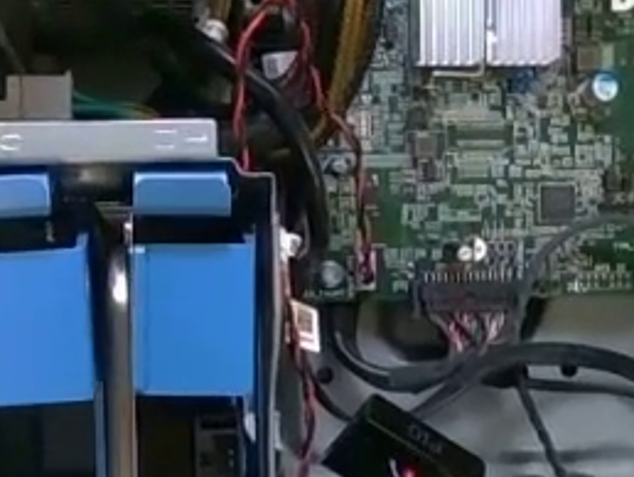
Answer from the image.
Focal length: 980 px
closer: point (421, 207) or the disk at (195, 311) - The disk at (195, 311)
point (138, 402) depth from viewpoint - 16.9 cm
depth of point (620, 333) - 33.5 cm
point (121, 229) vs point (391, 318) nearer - Point (121, 229)
